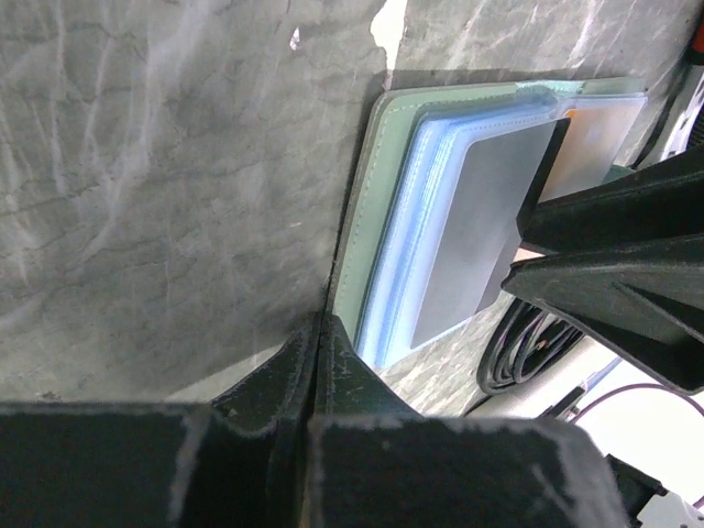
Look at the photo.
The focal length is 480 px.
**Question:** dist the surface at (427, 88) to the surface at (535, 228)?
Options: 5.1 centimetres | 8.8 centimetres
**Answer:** 8.8 centimetres

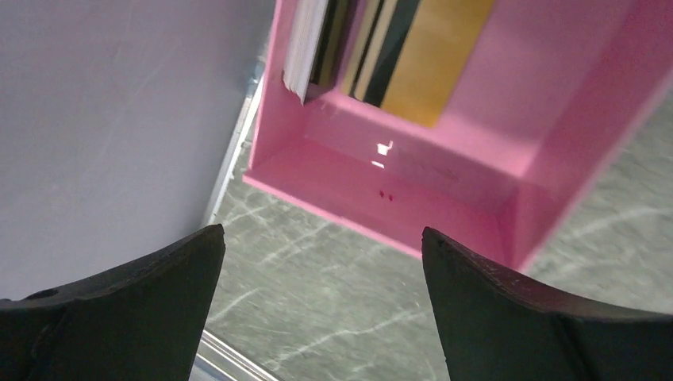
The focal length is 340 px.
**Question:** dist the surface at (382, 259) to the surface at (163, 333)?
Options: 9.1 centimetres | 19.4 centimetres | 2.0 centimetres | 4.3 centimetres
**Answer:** 19.4 centimetres

